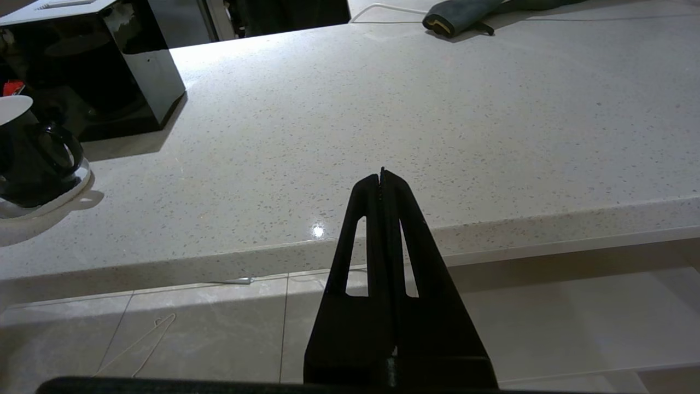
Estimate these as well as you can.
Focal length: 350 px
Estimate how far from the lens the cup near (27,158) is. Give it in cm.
around 35 cm
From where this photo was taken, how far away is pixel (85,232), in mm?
around 348 mm
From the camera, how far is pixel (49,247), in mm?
around 337 mm
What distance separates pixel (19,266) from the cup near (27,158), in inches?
around 4 in
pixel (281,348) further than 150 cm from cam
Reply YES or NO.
NO
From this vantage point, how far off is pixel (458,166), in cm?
around 36 cm
